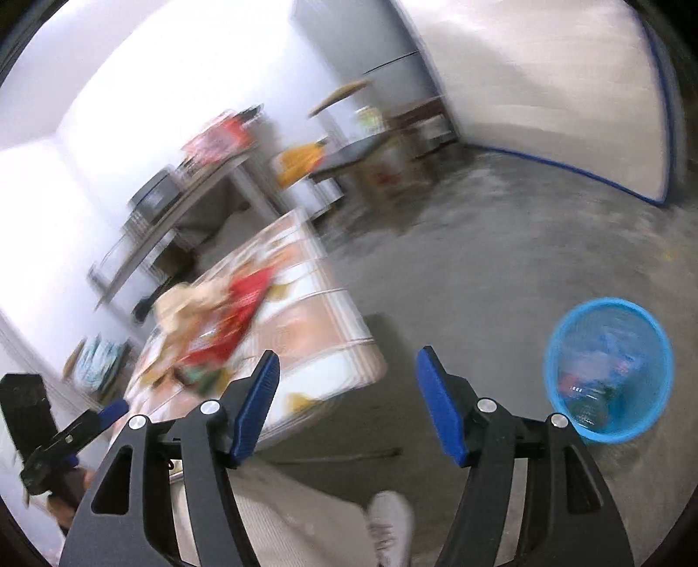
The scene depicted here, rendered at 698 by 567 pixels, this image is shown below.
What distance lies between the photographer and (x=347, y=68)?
1.48 metres

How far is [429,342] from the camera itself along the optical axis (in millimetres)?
743

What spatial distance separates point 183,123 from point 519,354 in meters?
2.69

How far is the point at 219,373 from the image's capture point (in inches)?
11.45

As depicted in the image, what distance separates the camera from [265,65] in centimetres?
160.7

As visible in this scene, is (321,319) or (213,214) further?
(213,214)

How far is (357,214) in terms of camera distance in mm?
1644

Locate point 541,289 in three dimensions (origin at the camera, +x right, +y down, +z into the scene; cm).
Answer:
(56.5, 0.5, 62.4)

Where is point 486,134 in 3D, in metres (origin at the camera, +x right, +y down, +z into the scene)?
(0.846, -0.918, 1.256)

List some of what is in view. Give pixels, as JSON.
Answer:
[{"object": "blue basket", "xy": [608, 371]}]

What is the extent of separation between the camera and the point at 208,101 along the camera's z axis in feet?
5.45

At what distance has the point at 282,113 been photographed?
189.7 cm

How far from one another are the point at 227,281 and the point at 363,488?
56.2 centimetres

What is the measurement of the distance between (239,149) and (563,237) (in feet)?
4.41

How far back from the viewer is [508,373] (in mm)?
535

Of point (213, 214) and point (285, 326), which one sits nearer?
point (285, 326)

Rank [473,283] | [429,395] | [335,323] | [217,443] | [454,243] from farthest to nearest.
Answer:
1. [454,243]
2. [473,283]
3. [335,323]
4. [429,395]
5. [217,443]

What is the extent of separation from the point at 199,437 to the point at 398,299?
90.7 centimetres
